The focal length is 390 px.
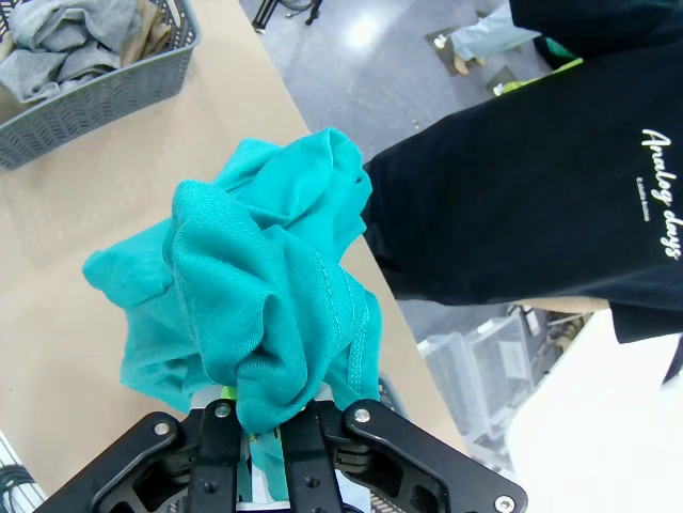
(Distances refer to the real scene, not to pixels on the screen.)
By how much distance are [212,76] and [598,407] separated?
45.66 inches

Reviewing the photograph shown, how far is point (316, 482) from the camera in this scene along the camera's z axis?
0.252 feet

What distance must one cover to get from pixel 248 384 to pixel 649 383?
151.5 centimetres

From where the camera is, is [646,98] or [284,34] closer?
[646,98]

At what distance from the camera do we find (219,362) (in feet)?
0.32

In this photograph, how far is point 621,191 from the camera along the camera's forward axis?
317 mm

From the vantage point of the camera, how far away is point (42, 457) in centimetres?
34.6

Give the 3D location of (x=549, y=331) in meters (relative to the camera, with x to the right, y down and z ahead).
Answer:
(1.210, 0.396, 2.010)

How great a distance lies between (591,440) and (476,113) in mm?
920

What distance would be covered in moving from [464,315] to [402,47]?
4.481 feet

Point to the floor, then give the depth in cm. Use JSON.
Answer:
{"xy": [352, 65], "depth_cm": 159.5}

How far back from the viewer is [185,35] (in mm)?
393

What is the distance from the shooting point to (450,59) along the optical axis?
186.6cm

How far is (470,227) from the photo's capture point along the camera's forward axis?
0.49 metres

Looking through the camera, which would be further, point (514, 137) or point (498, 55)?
point (498, 55)

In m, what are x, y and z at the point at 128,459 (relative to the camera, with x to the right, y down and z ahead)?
(-0.052, 0.048, 0.077)

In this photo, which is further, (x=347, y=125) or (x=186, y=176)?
(x=347, y=125)

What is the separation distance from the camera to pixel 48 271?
1.256ft
